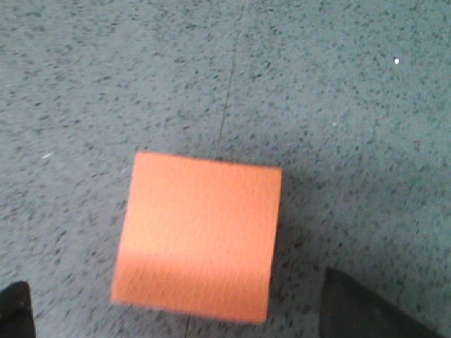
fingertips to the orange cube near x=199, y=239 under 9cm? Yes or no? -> yes
